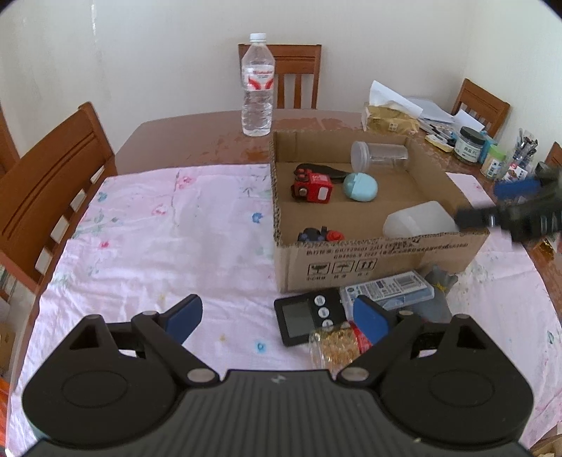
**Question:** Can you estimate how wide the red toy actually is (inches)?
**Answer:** 1.9 inches.

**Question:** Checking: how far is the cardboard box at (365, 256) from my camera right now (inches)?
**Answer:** 9.1 inches.

